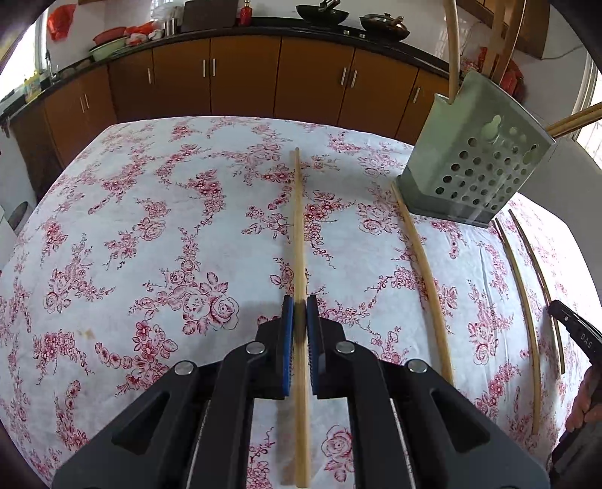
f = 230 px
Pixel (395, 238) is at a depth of 17 centimeters.
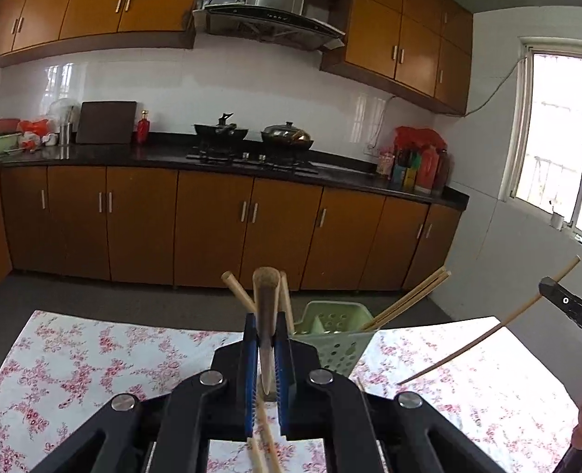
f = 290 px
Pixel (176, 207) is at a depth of 132 centimeters.
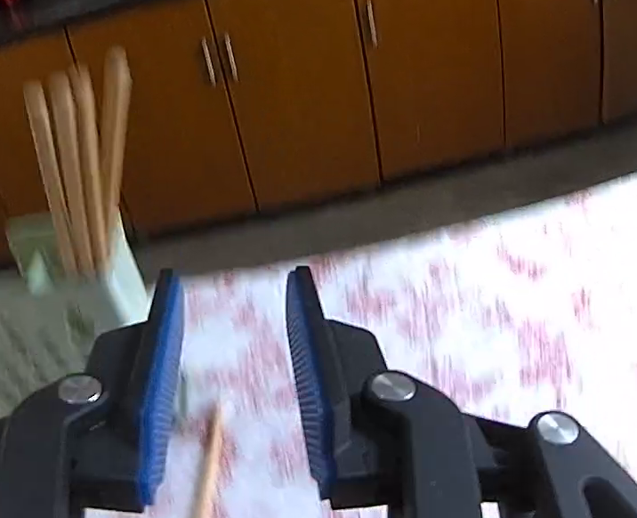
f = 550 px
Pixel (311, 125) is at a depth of 144 centimeters.
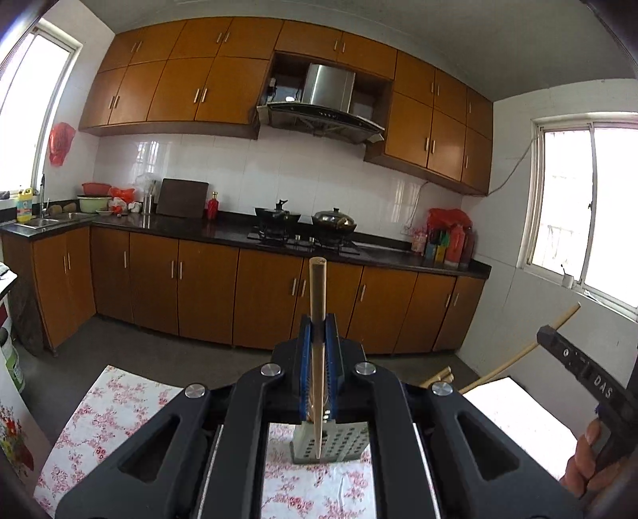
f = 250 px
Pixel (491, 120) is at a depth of 158 centimeters.
